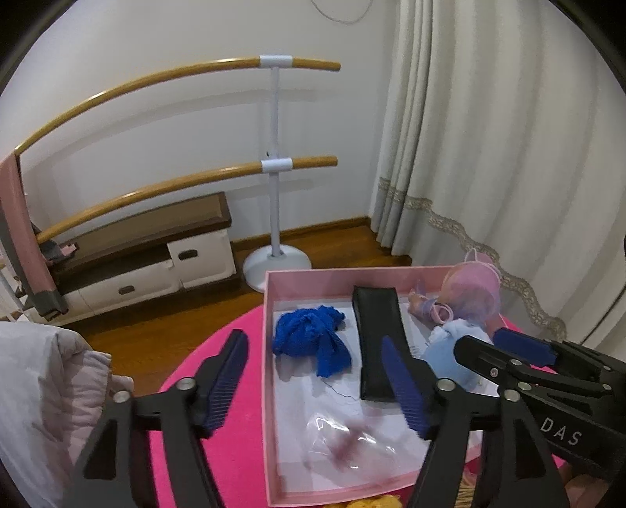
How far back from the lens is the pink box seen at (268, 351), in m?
0.255 m or so.
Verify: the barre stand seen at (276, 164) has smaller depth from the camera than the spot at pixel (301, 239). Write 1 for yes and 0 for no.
1
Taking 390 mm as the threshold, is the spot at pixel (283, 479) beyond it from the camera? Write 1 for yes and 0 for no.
0
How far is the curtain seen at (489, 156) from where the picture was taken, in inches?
Close to 30.4 in.
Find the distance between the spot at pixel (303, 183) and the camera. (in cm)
The spot at pixel (303, 183) sits about 136.9 cm away.
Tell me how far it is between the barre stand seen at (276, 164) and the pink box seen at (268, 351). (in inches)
Somewhere around 32.2 in.
